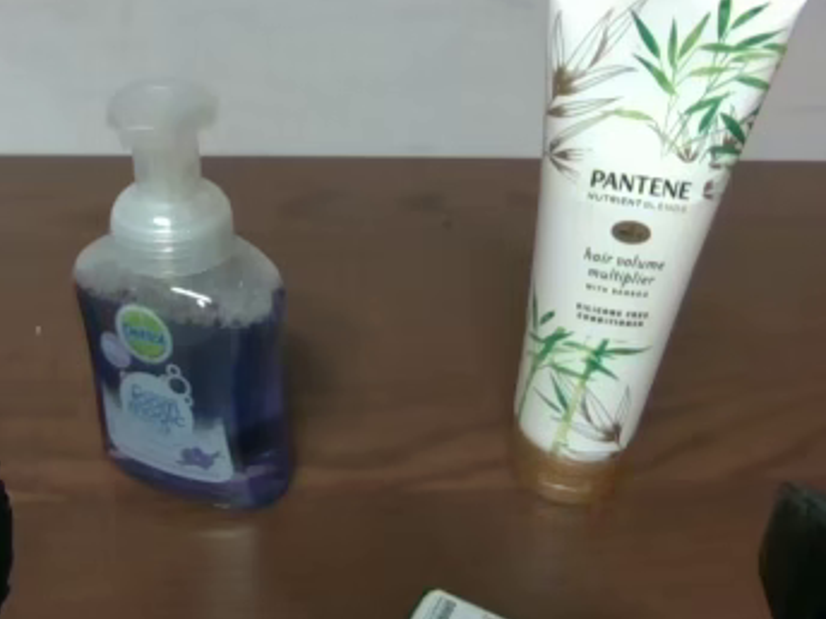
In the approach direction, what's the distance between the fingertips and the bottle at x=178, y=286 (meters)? The forward distance from the fingertips along the gripper's pointing direction to the bottle at x=178, y=286 is 0.161 meters.
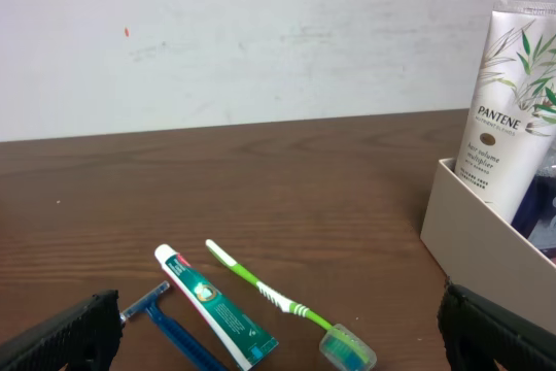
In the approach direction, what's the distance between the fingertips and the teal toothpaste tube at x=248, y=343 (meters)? The forward distance from the fingertips along the gripper's pointing direction to the teal toothpaste tube at x=248, y=343 is 0.102 meters.
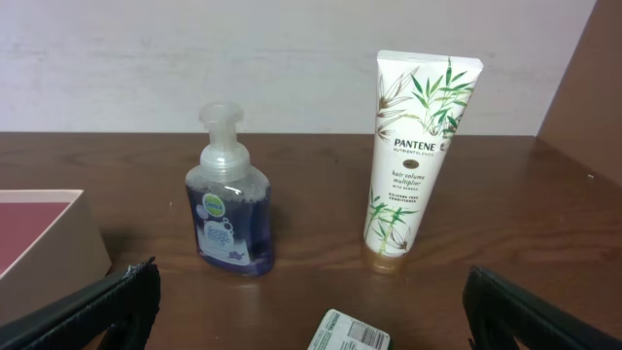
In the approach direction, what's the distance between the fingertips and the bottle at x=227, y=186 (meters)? The forward distance from the fingertips along the gripper's pointing direction to the bottle at x=227, y=186 is 0.161 meters.
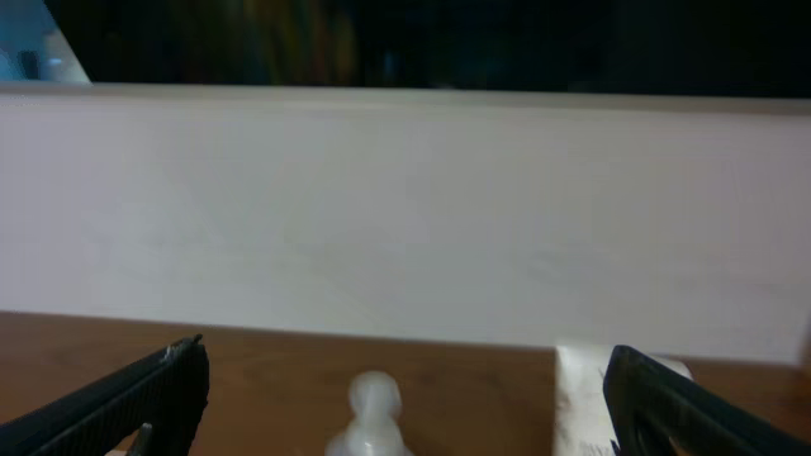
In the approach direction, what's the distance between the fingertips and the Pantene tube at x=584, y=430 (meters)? The forward distance from the fingertips along the gripper's pointing direction to the Pantene tube at x=584, y=430 is 0.116 meters.
